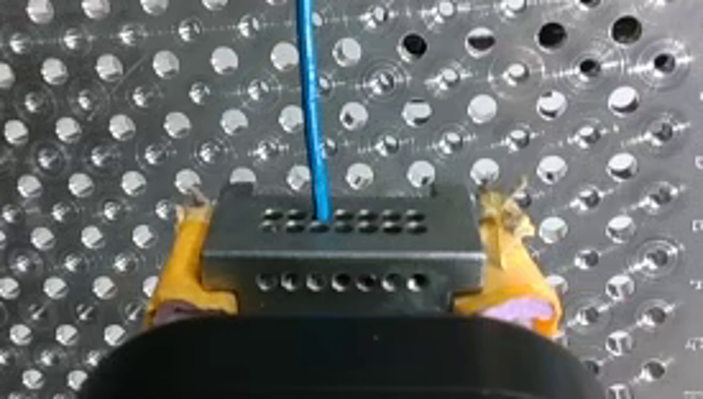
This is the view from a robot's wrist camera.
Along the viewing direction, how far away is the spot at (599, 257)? Approximately 24.4cm
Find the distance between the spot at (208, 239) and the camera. Approximately 12.1cm
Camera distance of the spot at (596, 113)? Approximately 22.8cm
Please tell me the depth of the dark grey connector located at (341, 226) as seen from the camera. Approximately 12.4cm
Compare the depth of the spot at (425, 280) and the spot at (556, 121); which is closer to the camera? The spot at (425, 280)
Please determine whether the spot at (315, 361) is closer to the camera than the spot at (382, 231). Yes
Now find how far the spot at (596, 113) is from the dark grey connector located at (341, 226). Approximately 13.1cm
